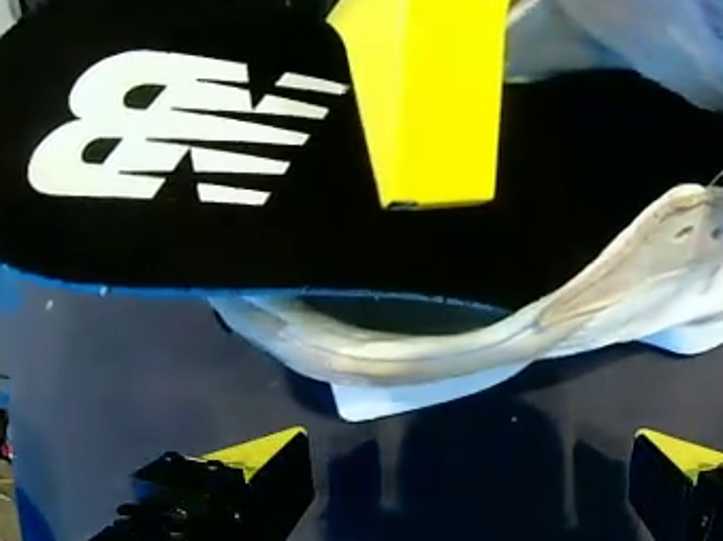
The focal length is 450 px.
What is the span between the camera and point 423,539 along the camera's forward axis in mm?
167

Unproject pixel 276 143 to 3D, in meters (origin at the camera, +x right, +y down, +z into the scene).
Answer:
(-0.015, -0.021, 0.072)

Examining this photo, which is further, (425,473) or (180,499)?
(425,473)

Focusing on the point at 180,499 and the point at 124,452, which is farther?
the point at 124,452

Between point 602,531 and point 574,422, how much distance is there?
0.171 feet

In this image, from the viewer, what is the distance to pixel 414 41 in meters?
0.065

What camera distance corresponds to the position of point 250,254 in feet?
0.225

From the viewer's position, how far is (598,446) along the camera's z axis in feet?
0.520

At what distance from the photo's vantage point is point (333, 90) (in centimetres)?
7.8

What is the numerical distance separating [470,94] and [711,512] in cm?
8.8

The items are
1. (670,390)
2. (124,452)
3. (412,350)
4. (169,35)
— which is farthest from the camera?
(124,452)

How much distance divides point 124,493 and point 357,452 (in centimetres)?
15.1

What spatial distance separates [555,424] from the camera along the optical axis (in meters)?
0.167

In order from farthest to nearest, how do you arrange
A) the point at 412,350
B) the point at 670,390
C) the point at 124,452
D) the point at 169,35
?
the point at 124,452 > the point at 670,390 > the point at 412,350 > the point at 169,35

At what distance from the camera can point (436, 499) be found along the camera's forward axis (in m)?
0.171

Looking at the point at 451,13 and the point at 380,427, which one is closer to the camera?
the point at 451,13

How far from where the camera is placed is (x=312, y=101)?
0.075 metres

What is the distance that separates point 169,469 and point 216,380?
14.3 cm

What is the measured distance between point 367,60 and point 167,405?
211mm

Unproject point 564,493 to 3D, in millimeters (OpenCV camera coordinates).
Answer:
(80, 95, 157)

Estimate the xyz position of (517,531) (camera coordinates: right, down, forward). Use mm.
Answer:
(60, 111, 158)

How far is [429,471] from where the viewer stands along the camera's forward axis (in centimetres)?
17.6
